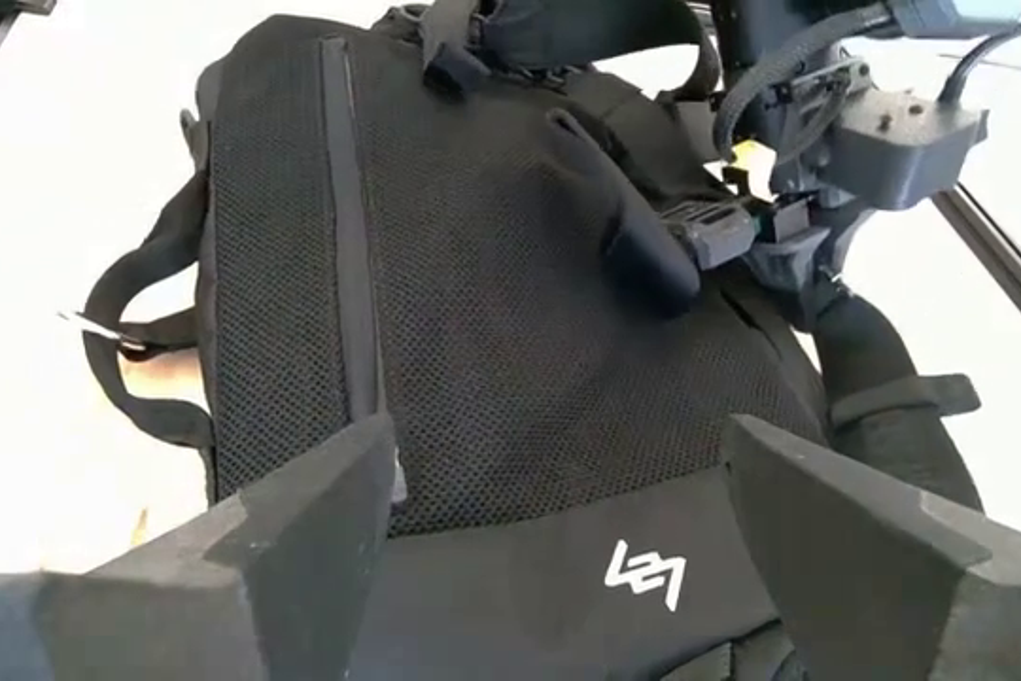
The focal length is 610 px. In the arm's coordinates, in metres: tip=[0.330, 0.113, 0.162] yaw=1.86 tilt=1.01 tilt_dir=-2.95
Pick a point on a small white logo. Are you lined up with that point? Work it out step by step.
Small white logo: pixel (647, 572)
Where the gripper would land if it went straight down: (492, 586)
Offset right in the picture ≈ 0.050 m
Offset up in the picture ≈ 0.007 m
Picture right, in the arm's axes = (cos(yaw), sin(yaw)) = (cos(1.86), sin(1.86)) = (-0.285, 0.958)
Picture up, in the arm's axes = (-sin(yaw), cos(yaw)) = (-0.958, -0.285)
Move = offset right × picture right + offset up × picture up = 0.050 × (-0.285, 0.958) + 0.007 × (-0.958, -0.285) = (-0.021, 0.046) m
New position = tip + move = (0.330, 0.113) + (-0.021, 0.046) = (0.309, 0.159) m
Length of the move = √((-0.021)² + 0.046²) = 0.051 m
Lined up (within 0.02 m)? 0.051 ≥ 0.02, so no
